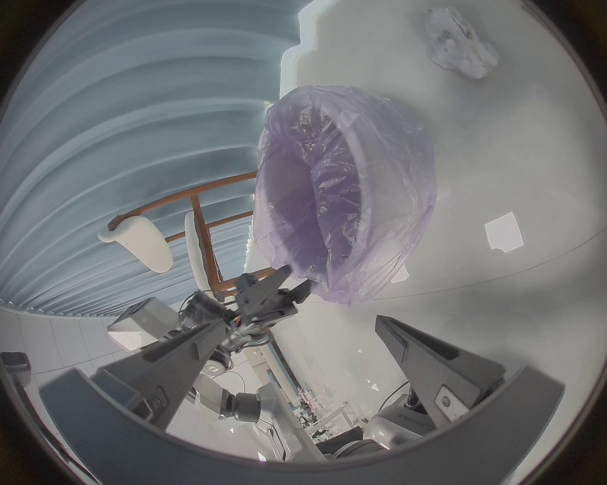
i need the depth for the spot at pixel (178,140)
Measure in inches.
The spot at pixel (178,140) sits about 17.2 in away.
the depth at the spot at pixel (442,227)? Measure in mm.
It's 247 mm away.
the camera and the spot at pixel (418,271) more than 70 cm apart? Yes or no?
No
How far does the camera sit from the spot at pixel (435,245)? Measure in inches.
It's about 10.5 in away.
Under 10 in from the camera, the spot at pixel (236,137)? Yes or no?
No
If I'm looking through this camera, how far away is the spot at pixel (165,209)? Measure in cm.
The depth is 70.0 cm.
